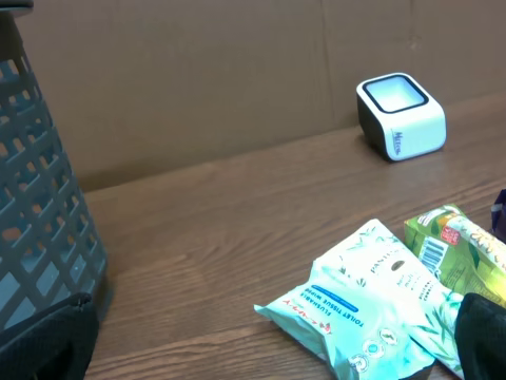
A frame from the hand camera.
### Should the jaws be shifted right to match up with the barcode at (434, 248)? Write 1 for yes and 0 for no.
1

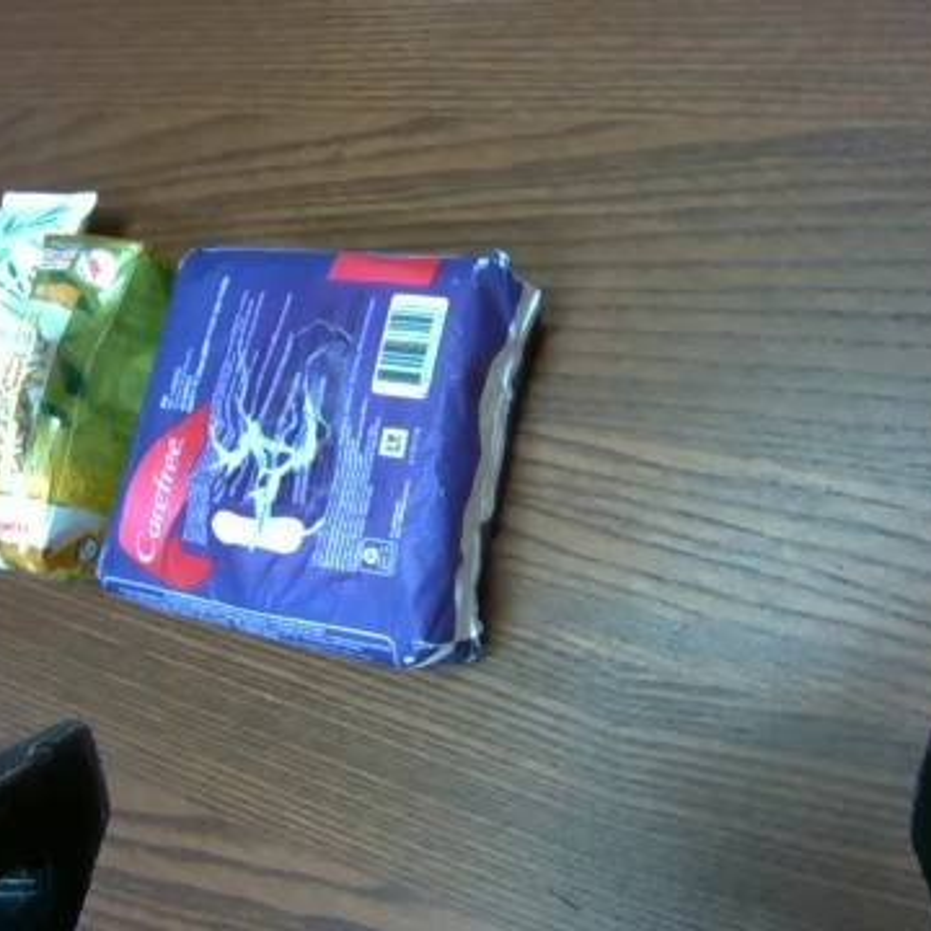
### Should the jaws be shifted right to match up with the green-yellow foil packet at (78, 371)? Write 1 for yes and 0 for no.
0

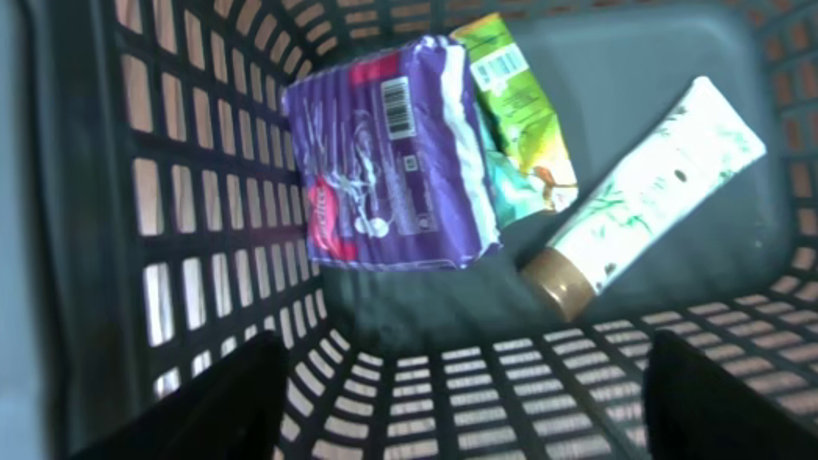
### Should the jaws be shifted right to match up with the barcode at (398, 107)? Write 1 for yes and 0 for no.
0

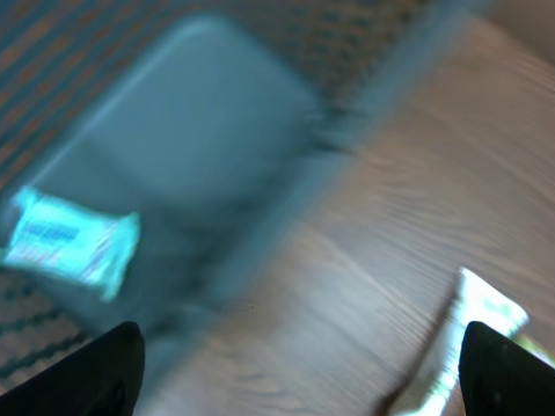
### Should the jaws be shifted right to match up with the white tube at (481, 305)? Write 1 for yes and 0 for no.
1

